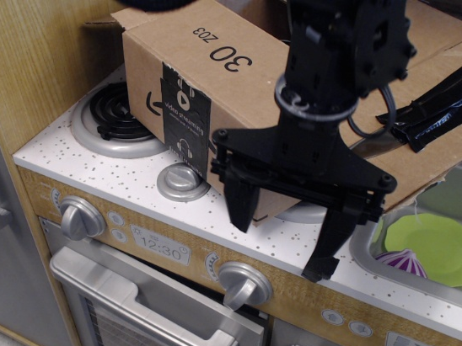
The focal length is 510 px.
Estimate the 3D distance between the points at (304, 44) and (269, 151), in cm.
7.2
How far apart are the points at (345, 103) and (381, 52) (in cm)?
3.1
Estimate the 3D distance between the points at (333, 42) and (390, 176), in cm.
9.2
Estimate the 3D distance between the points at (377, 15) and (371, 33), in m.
0.007
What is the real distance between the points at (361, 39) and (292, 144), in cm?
7.2
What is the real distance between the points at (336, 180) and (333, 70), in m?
0.07
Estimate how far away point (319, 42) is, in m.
0.21
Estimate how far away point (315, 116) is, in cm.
23.1
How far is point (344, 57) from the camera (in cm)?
21.4
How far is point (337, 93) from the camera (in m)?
0.23
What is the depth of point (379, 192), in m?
0.27
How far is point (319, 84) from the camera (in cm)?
22.4
